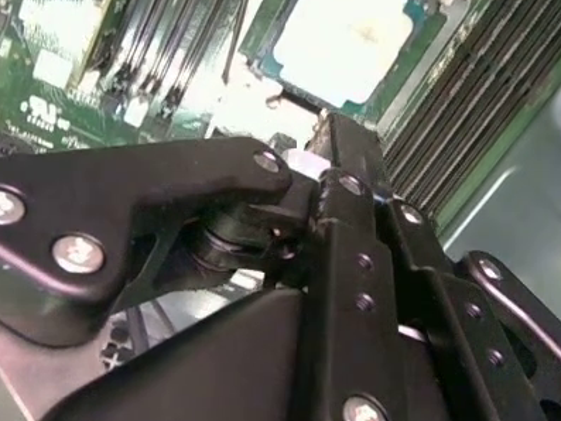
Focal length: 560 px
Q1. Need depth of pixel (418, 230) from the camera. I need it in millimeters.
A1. roughly 122 mm

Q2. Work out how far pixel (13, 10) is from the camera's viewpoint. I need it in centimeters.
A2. roughly 21.6 cm

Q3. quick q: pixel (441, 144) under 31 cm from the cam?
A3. yes

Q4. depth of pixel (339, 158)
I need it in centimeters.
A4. roughly 13.9 cm

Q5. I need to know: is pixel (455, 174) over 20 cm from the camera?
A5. yes

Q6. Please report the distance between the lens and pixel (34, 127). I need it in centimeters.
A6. roughly 24.2 cm

